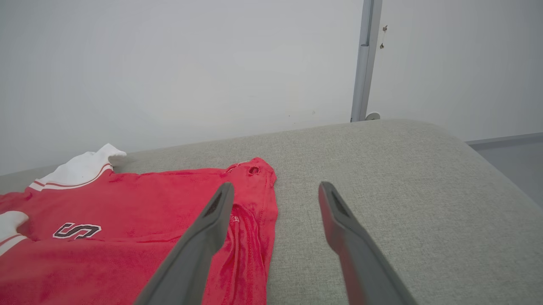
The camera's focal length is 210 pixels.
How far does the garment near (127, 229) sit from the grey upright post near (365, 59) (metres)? I get 0.613 m.
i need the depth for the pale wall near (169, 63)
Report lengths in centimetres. I'd estimate 47.8 cm.
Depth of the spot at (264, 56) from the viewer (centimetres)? Roughly 48.5 cm.
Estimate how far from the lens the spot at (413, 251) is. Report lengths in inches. Close to 7.9 in.
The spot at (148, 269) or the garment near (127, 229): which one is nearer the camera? The spot at (148, 269), I think.
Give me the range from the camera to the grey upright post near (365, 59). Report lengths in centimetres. Approximately 54.7 cm.
